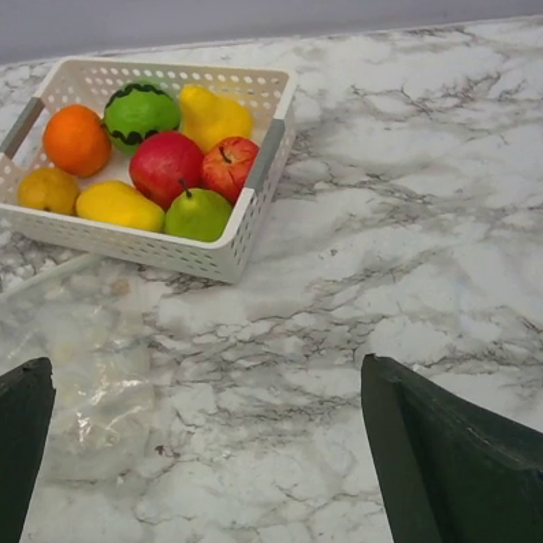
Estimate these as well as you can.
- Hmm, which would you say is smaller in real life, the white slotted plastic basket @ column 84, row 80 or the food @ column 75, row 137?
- the food
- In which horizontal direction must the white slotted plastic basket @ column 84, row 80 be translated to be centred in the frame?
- right
